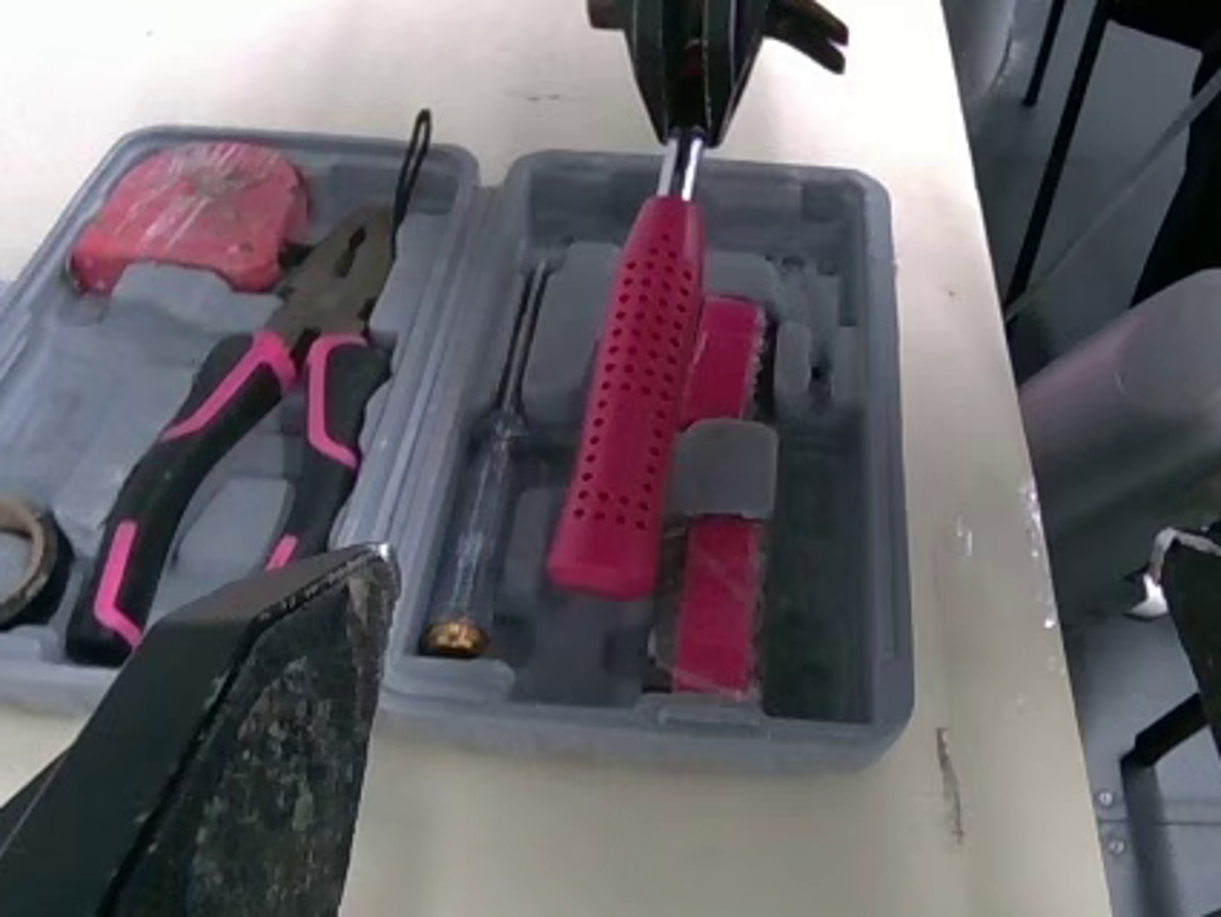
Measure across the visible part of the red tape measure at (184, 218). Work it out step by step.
Actual size ≈ 6.3 cm
Endpoints: (92, 220), (307, 216)
Size in the image = √((307 − 92)² + (220 − 216)²) = 215 px
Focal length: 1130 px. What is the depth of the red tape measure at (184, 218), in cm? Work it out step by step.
Distance from the camera = focal length × actual size / size in the image = 1130 × 6.3 / 215 = 33.1 cm
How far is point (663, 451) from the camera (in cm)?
25.0
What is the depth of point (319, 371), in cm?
28.0
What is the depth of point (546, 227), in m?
0.331
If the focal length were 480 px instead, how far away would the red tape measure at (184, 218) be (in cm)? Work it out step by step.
Distance from the camera = focal length × actual size / size in the image = 480 × 6.3 / 215 = 14.1 cm
